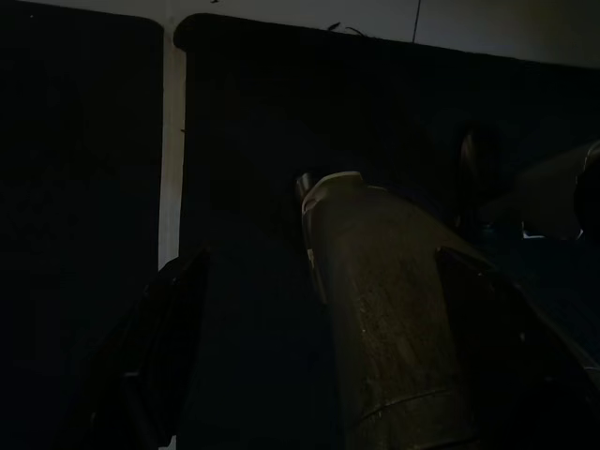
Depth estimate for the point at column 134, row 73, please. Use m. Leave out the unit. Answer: 0.530
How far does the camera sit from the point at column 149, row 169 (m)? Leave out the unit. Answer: 0.540
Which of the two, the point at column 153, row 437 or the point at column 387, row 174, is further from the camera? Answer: point at column 387, row 174
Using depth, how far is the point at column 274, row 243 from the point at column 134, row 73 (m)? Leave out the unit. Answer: 0.315
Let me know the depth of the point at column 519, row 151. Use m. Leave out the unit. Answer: 0.566
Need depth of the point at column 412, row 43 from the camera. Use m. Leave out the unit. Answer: 0.557
